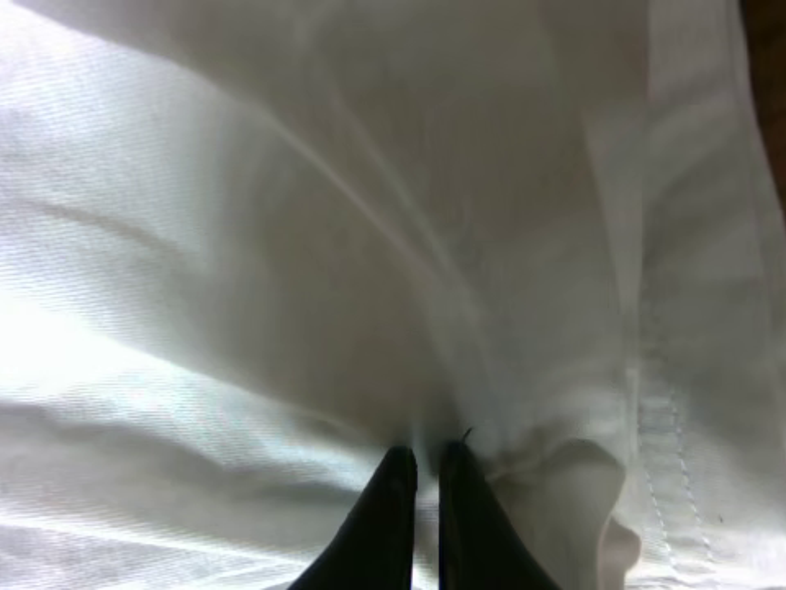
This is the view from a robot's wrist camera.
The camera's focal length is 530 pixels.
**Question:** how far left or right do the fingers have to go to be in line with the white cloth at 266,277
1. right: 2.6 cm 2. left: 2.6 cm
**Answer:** 2

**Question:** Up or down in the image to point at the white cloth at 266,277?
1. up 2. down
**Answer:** 1

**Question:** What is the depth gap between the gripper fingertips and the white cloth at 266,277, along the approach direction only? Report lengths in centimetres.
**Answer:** 0.8 cm

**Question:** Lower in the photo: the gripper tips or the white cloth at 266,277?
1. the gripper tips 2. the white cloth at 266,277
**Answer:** 1

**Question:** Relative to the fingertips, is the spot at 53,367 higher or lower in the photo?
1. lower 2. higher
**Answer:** 2

